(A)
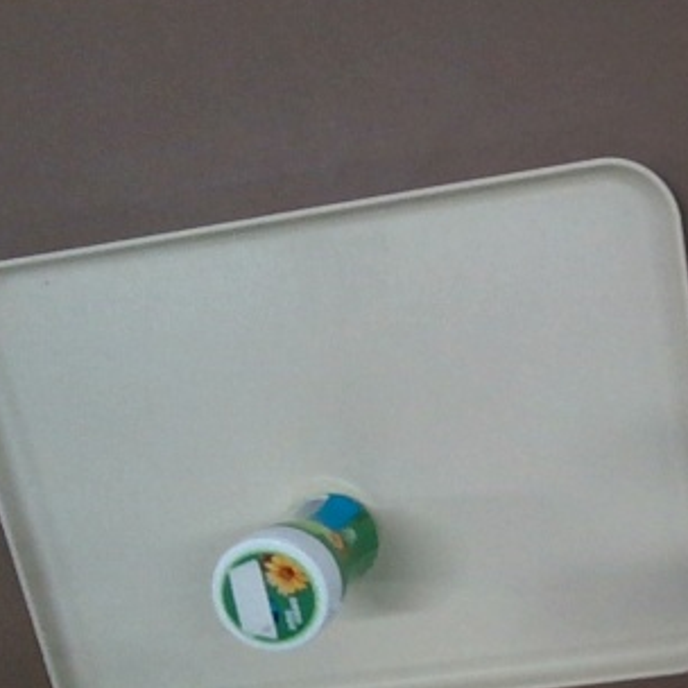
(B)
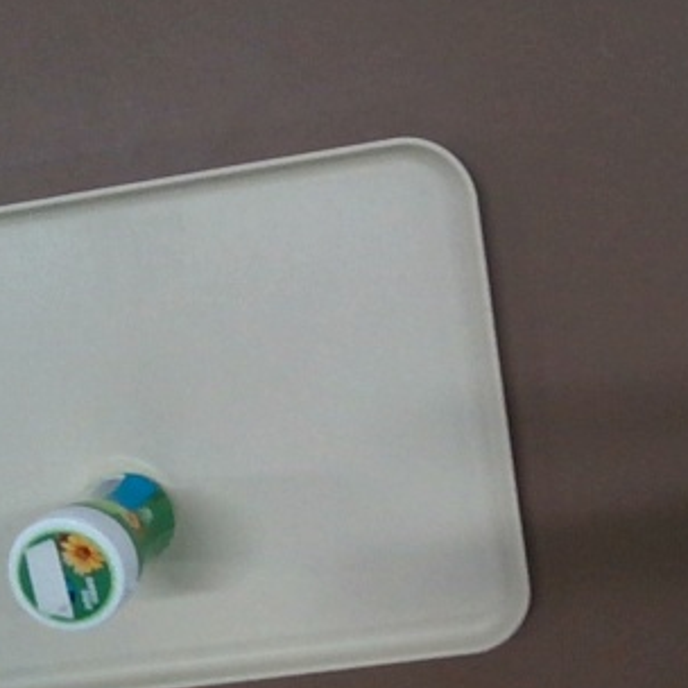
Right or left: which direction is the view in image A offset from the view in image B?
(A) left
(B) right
(A)
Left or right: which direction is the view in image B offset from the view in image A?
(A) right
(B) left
(A)
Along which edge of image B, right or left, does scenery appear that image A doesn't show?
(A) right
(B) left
(A)
